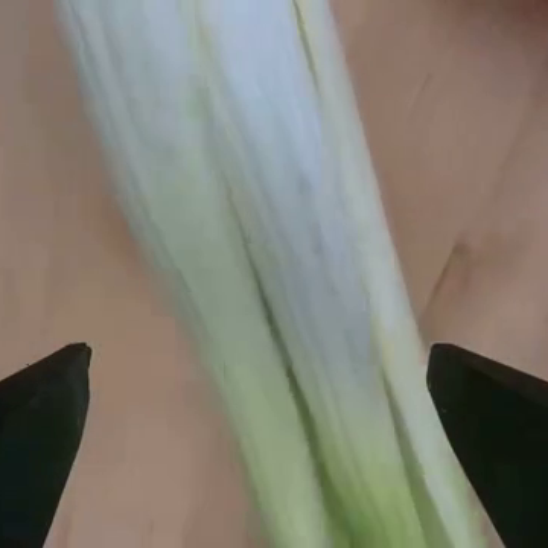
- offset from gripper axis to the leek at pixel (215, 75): left 1.1 cm, up 6.0 cm
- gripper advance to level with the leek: 3.7 cm
